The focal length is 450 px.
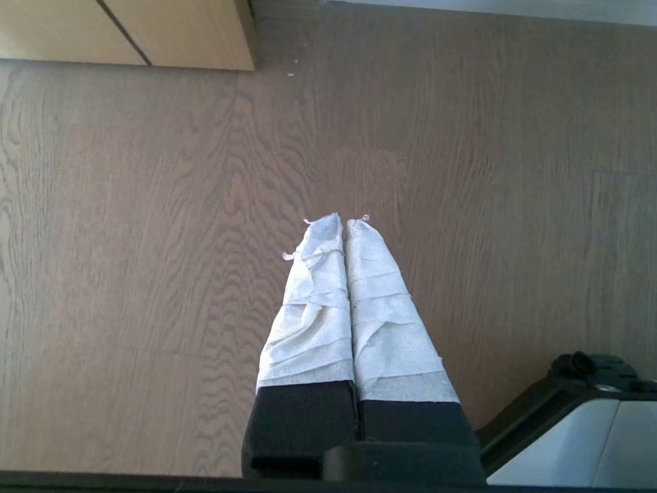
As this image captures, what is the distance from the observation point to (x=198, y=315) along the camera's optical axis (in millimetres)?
662

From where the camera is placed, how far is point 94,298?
2.160 ft

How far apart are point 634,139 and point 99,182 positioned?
2.693ft

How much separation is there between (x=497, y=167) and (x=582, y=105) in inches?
6.42

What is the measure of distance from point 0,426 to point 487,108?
34.99 inches

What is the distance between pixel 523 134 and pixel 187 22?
508mm

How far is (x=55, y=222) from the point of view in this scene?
26.20 inches

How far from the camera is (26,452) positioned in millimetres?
636

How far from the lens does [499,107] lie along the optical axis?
706 millimetres

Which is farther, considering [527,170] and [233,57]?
[527,170]

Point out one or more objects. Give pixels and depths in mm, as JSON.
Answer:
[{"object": "wood floor", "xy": [63, 239], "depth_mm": 664}]

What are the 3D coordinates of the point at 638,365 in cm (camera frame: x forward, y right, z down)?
(67.9, 45.0, 17.3)

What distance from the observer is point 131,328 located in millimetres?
657

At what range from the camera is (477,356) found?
67.3 centimetres

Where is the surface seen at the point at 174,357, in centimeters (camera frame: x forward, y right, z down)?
(65.5, -23.2, 16.8)

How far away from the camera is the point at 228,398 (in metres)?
0.653
